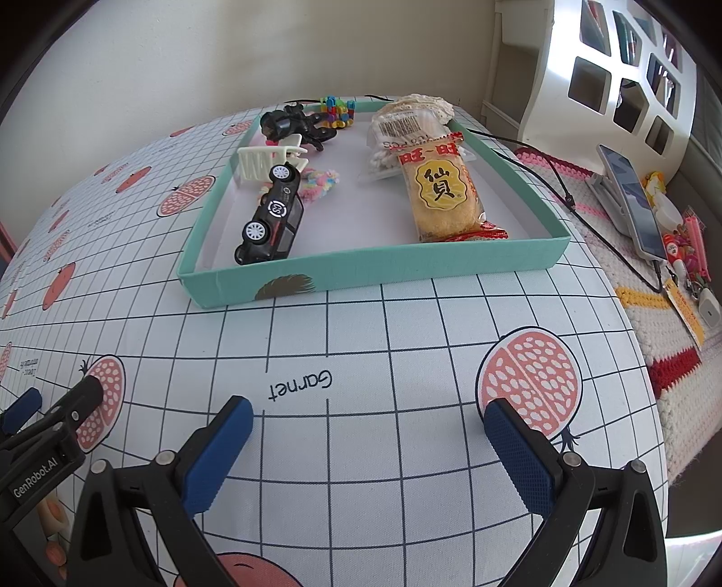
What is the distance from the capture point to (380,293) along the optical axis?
0.150 metres

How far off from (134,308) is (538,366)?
259mm

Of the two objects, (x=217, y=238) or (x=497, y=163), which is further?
(x=497, y=163)

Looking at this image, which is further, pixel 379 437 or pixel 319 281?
pixel 319 281

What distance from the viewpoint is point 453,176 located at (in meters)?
0.146

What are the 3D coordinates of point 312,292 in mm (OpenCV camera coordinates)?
(-30, -14, 150)

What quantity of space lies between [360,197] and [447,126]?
6.78 inches

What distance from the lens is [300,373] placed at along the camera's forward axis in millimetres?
125

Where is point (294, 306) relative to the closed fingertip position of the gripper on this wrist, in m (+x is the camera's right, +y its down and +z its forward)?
(-0.039, -0.043, 0.016)

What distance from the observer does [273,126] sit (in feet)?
0.557

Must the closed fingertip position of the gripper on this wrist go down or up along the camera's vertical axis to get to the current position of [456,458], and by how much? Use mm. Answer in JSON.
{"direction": "down", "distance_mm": 23}

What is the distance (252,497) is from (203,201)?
0.802 ft

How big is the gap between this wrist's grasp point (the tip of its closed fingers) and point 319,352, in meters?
0.031

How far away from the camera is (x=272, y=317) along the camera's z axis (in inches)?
5.57

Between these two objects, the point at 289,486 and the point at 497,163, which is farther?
the point at 497,163

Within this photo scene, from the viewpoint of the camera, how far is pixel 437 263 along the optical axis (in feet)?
0.464

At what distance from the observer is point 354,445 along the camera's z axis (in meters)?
0.108

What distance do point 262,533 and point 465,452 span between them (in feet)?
0.309

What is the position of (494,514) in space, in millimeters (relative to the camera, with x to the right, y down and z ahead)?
(55, 84, 88)

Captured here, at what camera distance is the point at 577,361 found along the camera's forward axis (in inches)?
4.94

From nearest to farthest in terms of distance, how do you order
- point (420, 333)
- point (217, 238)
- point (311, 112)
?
point (420, 333), point (217, 238), point (311, 112)

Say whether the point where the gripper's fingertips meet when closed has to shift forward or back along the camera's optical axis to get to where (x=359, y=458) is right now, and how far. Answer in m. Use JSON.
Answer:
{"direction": "back", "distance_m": 0.025}

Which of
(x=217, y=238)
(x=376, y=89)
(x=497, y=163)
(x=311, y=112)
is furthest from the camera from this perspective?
(x=376, y=89)

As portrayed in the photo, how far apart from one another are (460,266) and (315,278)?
0.079 metres

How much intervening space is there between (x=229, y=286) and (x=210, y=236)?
0.187 feet

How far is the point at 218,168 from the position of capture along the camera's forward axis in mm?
251

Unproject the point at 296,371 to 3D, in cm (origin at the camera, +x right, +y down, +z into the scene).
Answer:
(-3.3, 2.5, 12.6)
